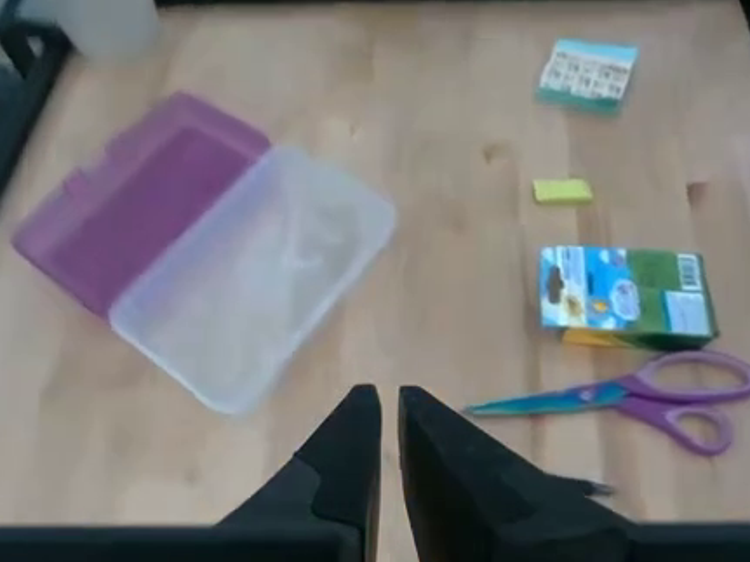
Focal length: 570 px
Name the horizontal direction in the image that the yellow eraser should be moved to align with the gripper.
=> Left.
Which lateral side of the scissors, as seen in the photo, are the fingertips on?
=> Left.
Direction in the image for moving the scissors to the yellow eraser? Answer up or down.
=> Up.
